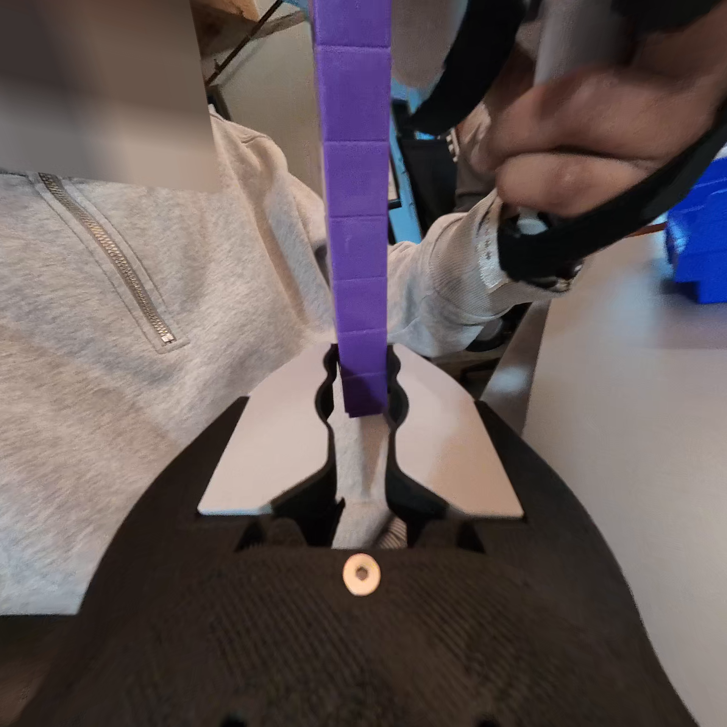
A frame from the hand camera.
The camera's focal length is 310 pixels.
### Does the purple bar near (356,236) lie farther from the camera than pixel (33,520)? Return a boolean.
false

### Does pixel (287,354) lie farther from the camera than pixel (550,61)? Return a boolean.
true

### Does pixel (467,153) lie farther from the camera than pixel (637,365)? Return a boolean.
true

### Does pixel (362,12) lie farther from the camera than pixel (447,149)? Return a boolean.
false

### Pixel (550,61) to the purple bar near (356,236), how far in centimeters? Round it. Leave out the unit.
9

### what's the real distance pixel (637,365) to pixel (467,153)
I need it in centimeters. Round it. Leave out the unit.
95

